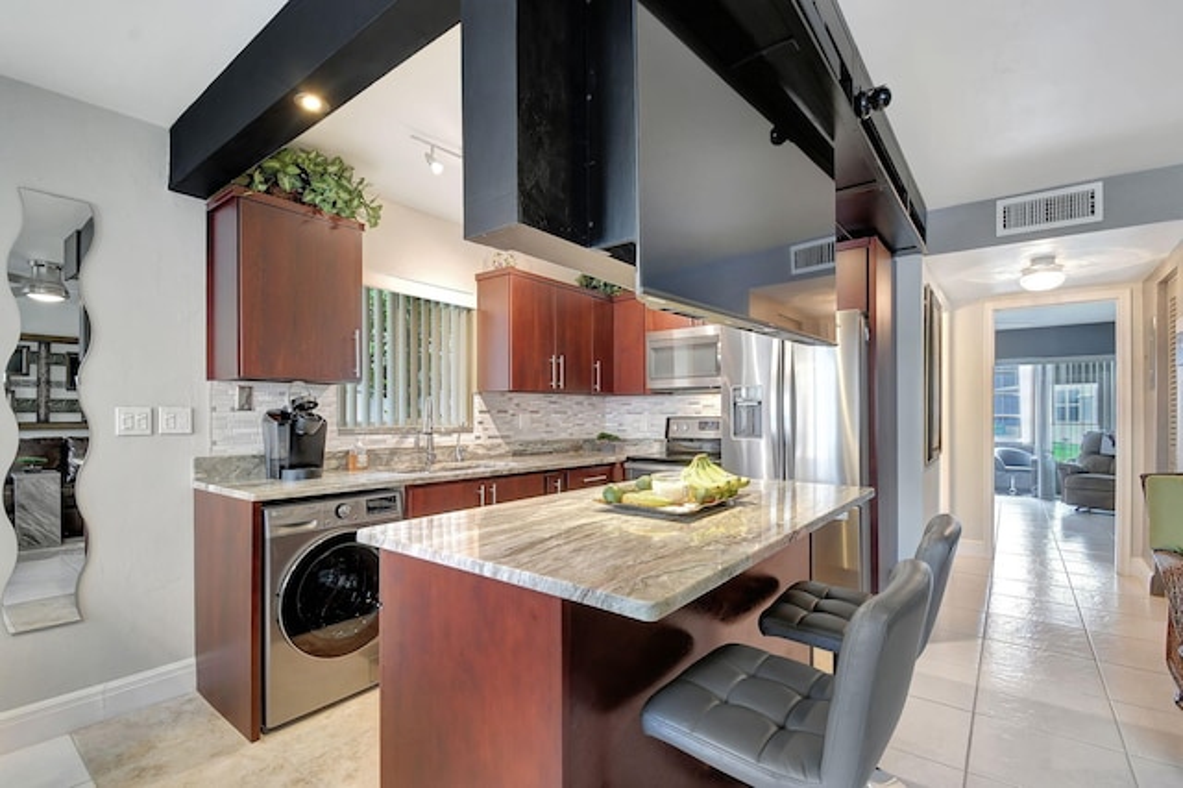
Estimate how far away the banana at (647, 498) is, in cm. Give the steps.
Edges: (621, 500), (674, 503)
Real size ~ 16.3 cm
Size in pixels = sqrt((674 - 621)**2 + (503 - 500)**2) = 53 px
Focal length ~ 580 px
Depth = focal length * real size / size in pixels = 580 * 16.3 / 53 = 178.4 cm
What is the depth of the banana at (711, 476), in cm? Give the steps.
Edges: (683, 468), (733, 497)
Real size ~ 18.6 cm
Size in pixels = sqrt((733 - 683)**2 + (497 - 468)**2) = 58 px
Depth = focal length * real size / size in pixels = 580 * 18.6 / 58 = 186.0 cm
